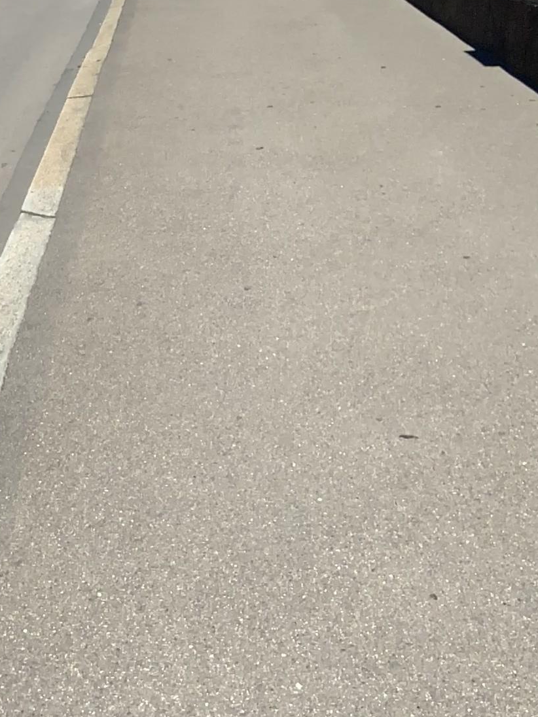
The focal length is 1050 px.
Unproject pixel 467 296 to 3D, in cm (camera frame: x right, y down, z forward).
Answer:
(59, -18, 312)

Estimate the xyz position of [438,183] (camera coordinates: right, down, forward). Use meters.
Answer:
(0.64, -0.67, 3.97)

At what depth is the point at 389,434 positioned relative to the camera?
247cm

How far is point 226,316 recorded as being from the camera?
3054 millimetres

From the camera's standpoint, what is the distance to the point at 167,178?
4.14 meters

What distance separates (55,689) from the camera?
1.81m

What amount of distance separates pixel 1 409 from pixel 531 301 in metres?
1.53

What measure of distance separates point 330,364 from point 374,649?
103cm

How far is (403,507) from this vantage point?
2.22m

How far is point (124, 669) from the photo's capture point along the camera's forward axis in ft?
6.04

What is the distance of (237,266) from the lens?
11.0 ft

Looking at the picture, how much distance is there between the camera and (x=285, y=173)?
4134 mm

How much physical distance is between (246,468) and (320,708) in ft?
2.32

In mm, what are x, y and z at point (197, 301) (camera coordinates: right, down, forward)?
(-215, -172, 3148)

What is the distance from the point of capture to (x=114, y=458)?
2.43 m
